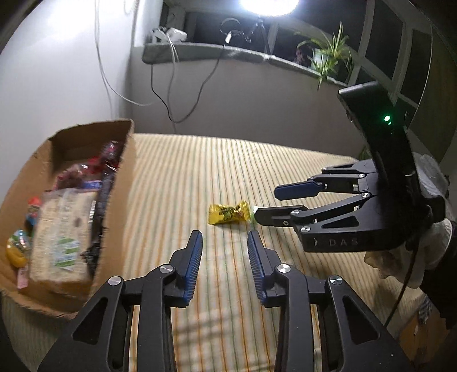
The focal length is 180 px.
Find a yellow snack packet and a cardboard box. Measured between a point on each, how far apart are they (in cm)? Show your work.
Yellow snack packet: at (227, 214), depth ≈ 19.9 cm
Cardboard box: at (120, 183), depth ≈ 14.8 cm
Gap across the image ≈ 11.0 cm
Depth gap = 19.9 - 14.8 = 5.1 cm
Straight-line distance = √(gap across the image² + depth gap²) = √(11.0² + 5.1²) = 12.1 cm
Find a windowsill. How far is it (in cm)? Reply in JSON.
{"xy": [228, 54], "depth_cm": 45.0}
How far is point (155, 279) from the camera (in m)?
0.068
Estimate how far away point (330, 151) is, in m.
0.760
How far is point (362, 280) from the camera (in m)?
0.153
